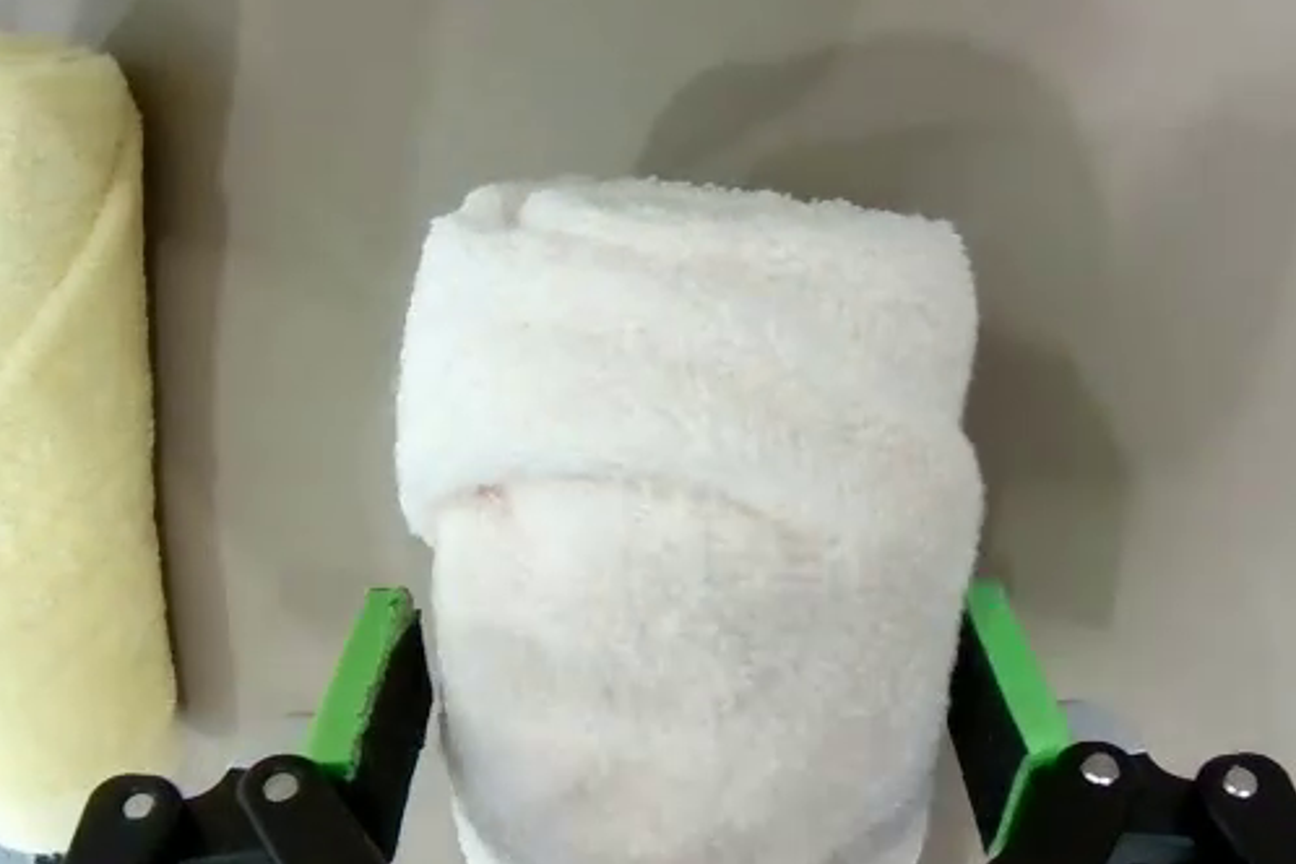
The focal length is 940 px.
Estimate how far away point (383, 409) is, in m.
0.192
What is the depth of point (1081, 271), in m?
0.137
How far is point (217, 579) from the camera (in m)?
0.230
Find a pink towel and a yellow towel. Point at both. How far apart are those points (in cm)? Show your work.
Pink towel: pixel (685, 519), depth: about 9.8 cm
Yellow towel: pixel (9, 441), depth: about 17.1 cm
Difference across the image: about 15.3 cm
Depth difference = 17.1 - 9.8 = 7.3 cm
Distance = sqrt(difference across the image^2 + depth difference^2) = sqrt(15.3^2 + 7.3^2) = 17.0 cm
